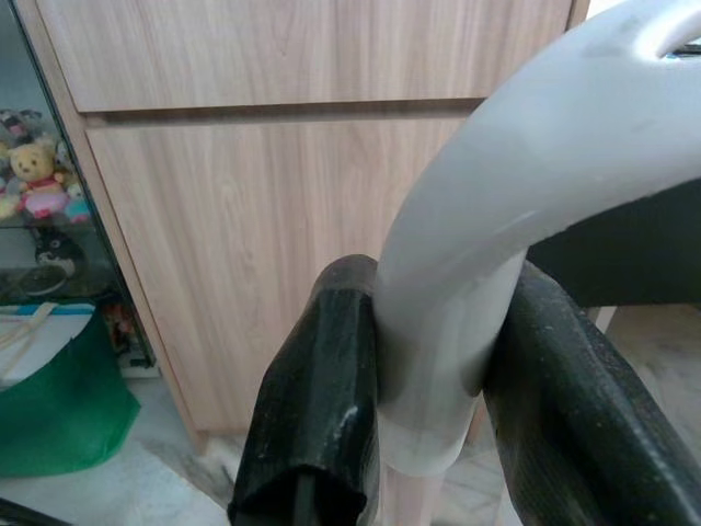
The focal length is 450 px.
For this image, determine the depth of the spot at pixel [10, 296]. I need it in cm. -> 94.2
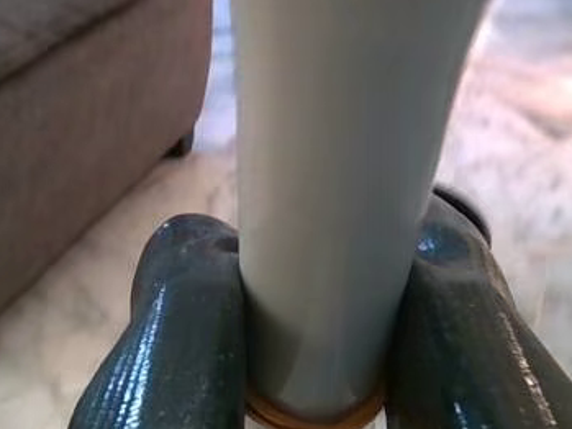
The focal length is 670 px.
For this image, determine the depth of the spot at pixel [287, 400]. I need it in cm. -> 8.7
